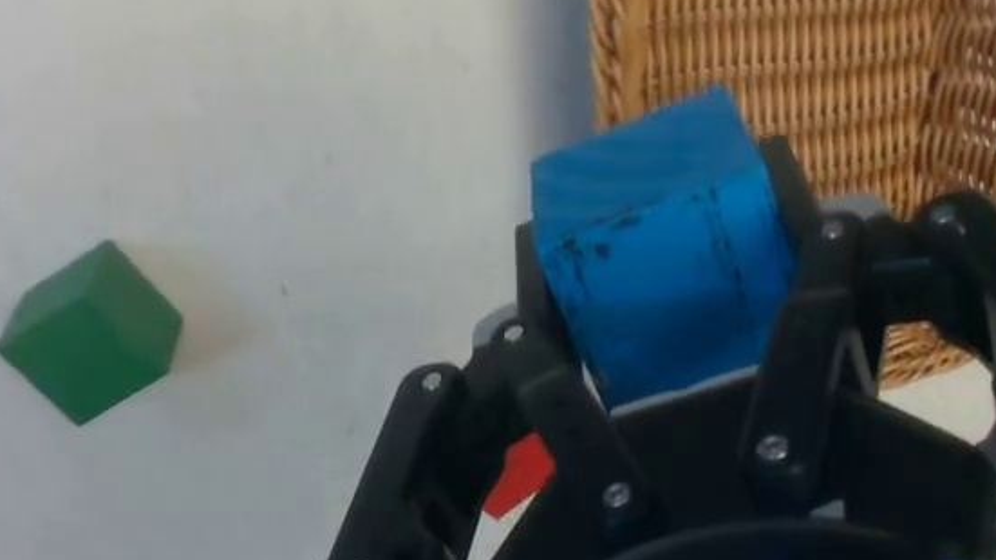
[request] the green cube broader than 2.7 centimetres
[reply] yep
